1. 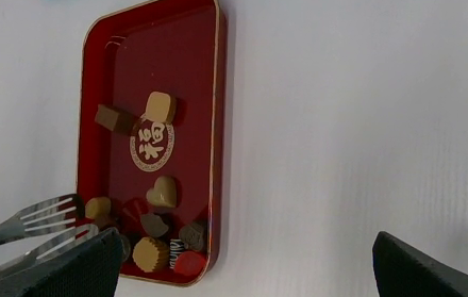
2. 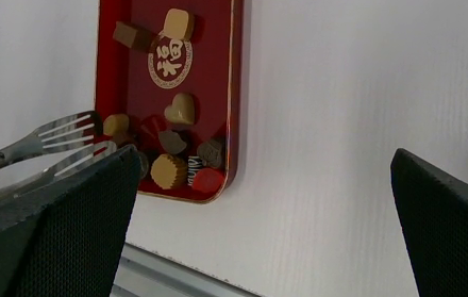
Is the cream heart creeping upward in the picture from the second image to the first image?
no

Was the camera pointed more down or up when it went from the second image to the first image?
up

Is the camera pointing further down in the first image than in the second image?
no

